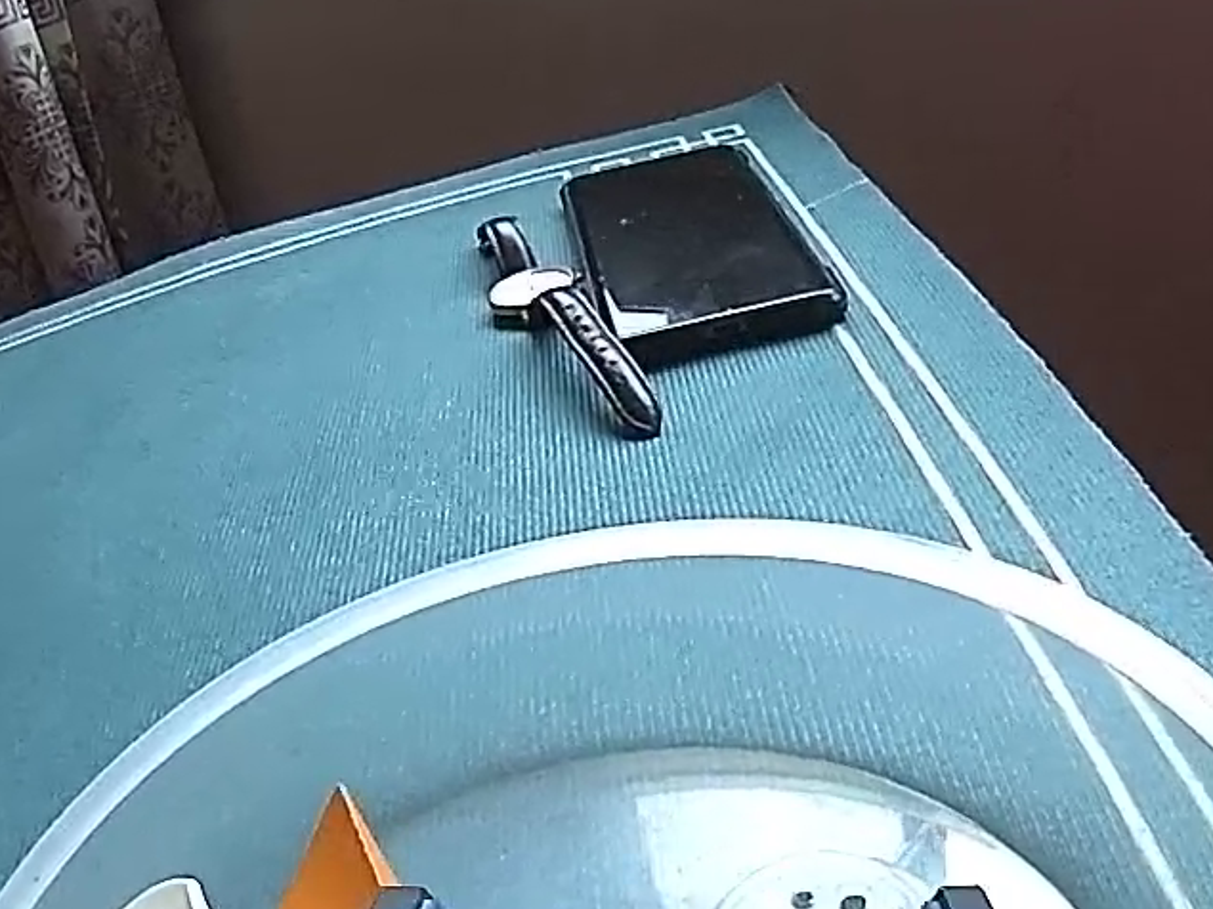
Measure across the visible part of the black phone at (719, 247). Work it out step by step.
Actual size ~ 7.5 cm
Endpoints: (586, 278), (800, 229)
Size in the image = sqrt((800 - 586)**2 + (278 - 229)**2) = 220 px
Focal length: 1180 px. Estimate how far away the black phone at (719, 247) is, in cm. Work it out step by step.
Depth = focal length * actual size / size in the image = 1180 * 7.5 / 220 = 40.2 cm
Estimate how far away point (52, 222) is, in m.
0.814
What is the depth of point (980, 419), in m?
0.297
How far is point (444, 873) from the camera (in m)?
0.215
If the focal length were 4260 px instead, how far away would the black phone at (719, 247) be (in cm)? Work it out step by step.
Depth = focal length * actual size / size in the image = 4260 * 7.5 / 220 = 145.2 cm
